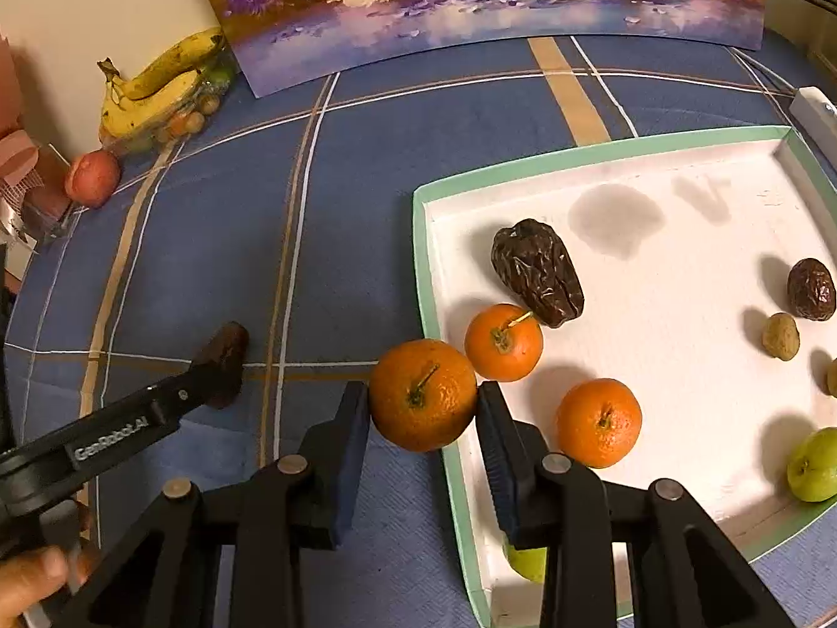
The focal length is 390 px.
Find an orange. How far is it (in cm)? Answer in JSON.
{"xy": [421, 387], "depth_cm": 11.2}
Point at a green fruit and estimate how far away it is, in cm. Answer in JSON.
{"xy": [529, 563], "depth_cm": 11.8}
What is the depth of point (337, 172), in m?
0.270
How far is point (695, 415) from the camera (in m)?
0.149
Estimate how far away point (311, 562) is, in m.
0.164
